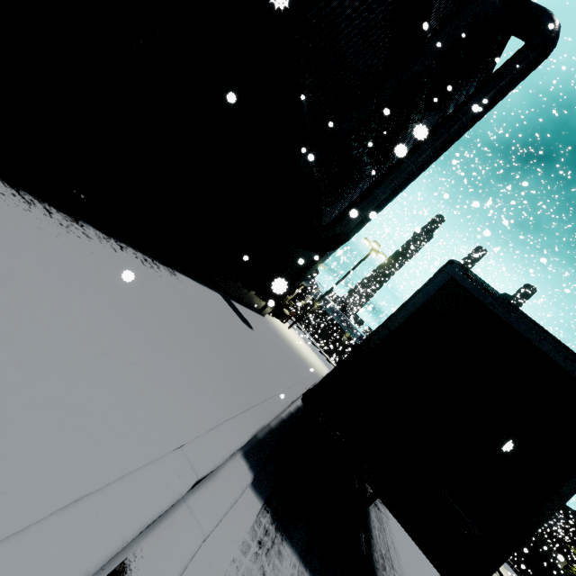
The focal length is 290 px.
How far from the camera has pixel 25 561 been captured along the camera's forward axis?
1.30 metres

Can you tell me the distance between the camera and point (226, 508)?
9.57 ft

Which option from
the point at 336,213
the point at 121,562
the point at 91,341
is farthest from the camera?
the point at 336,213

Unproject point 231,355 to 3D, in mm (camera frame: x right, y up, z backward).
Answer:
(-1194, -1442, -6113)

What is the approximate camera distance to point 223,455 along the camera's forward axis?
3131 millimetres

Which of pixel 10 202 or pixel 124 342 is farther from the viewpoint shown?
pixel 10 202

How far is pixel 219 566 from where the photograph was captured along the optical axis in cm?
245

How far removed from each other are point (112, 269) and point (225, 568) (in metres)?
3.99

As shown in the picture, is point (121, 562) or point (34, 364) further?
point (34, 364)

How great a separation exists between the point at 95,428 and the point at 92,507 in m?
0.59

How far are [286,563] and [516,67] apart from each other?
15326mm

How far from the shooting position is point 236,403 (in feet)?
14.6

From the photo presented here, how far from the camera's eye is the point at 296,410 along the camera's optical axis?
25.6ft

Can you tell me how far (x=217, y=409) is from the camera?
12.6ft

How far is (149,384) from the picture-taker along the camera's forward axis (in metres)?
3.06

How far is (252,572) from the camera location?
2.68m

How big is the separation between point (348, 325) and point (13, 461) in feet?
197

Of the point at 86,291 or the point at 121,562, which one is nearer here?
the point at 121,562

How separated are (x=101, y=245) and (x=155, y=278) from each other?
1.21 m

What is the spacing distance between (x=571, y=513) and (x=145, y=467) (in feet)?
316

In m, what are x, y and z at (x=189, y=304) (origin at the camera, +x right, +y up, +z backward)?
(-2.18, -0.37, -6.36)

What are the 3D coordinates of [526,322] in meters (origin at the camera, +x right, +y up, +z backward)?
(2.99, -0.43, -3.61)

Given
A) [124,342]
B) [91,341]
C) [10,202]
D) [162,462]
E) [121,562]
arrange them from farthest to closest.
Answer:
[10,202] → [124,342] → [91,341] → [162,462] → [121,562]
